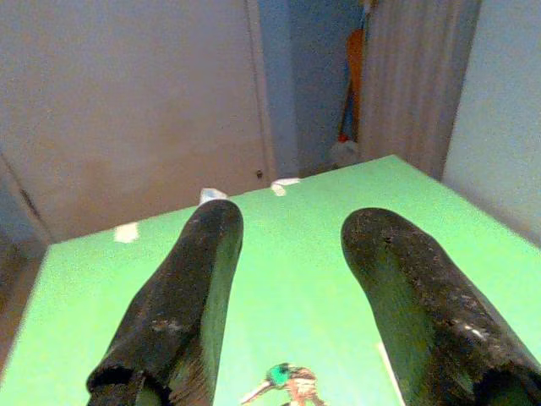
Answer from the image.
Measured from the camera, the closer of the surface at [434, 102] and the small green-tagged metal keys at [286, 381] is the small green-tagged metal keys at [286, 381].
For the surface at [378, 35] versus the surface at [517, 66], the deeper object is the surface at [378, 35].
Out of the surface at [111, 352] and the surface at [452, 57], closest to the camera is the surface at [111, 352].
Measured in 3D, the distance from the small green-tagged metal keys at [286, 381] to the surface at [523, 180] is 0.363 m.
